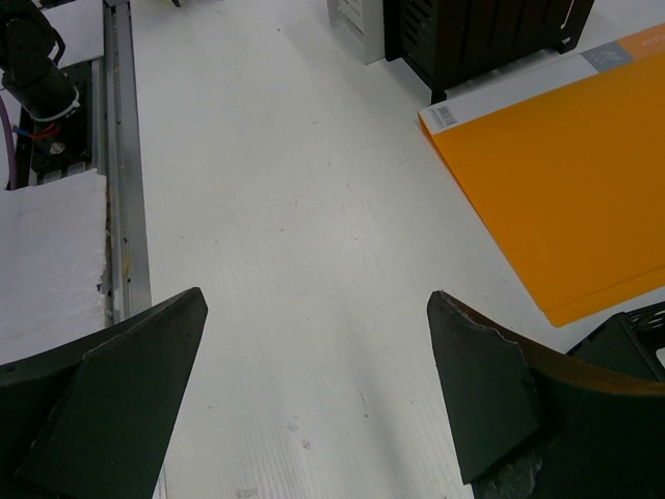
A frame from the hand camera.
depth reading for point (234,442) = 11.9 in
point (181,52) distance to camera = 22.4 in
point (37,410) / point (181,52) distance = 24.2 in
